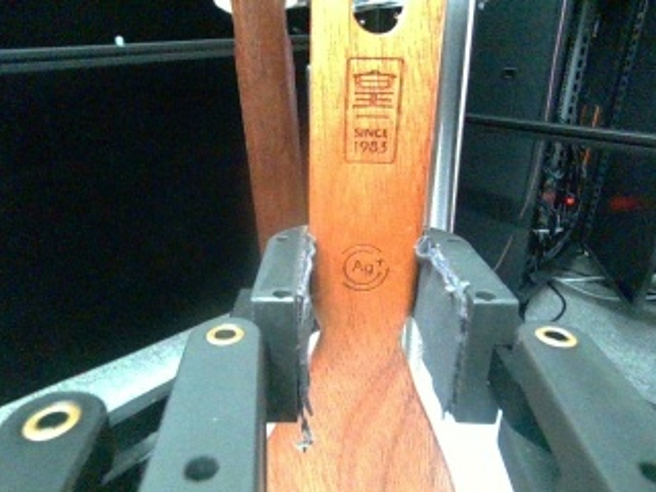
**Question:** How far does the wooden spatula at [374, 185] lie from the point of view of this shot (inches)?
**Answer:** 3.7

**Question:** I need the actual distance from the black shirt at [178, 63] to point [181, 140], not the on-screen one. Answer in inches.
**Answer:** No black shirt visible

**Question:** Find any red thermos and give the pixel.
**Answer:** Not found

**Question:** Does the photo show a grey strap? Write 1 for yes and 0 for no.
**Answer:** 0

